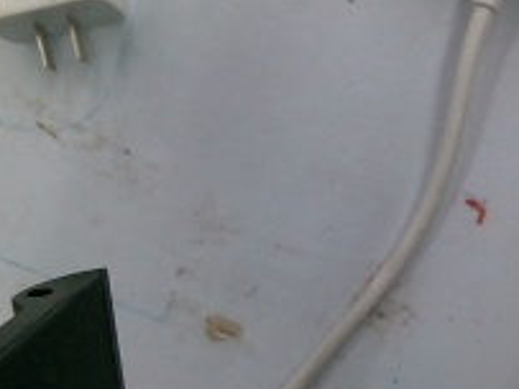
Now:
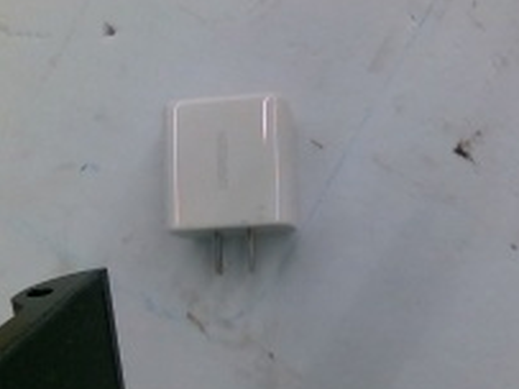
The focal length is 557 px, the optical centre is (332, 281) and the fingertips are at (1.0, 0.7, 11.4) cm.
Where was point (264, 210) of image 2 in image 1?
out of view
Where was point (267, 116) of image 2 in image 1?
out of view
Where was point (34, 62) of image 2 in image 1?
out of view
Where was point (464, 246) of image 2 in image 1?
[301, 8]
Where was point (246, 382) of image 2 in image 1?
[108, 182]
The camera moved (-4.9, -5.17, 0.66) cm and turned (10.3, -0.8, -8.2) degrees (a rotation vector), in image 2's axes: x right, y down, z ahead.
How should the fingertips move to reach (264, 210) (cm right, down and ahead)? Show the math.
Match in image 1: out of view, so can't triangulate
Estimated depth: about 19.7 cm
Right of the camera = (x - centre x) * depth / focal length = (264 - 332) * 19.7 / 557 = -2.4 cm
Down from the camera = (y - centre y) * depth / focal length = (210 - 281) * 19.7 / 557 = -2.5 cm
Offset = (right, down, depth) - fingertips = (-2.4, -2.5, 19.7) - (1.0, 0.7, 11.4) = (-3.4, -3.2, 8.3) cm
Would the fingertips close on that exact spot? no
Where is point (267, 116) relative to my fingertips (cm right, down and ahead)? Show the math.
Match in image 1: out of view, so can't triangulate
Estimated depth: about 19.9 cm
Right of the camera = (x - centre x) * depth / focal length = (267 - 332) * 19.9 / 557 = -2.3 cm
Down from the camera = (y - centre y) * depth / focal length = (116 - 281) * 19.9 / 557 = -5.9 cm
Offset = (right, down, depth) - fingertips = (-2.3, -5.9, 19.9) - (1.0, 0.7, 11.4) = (-3.3, -6.6, 8.5) cm
Would the fingertips close on that exact spot? no
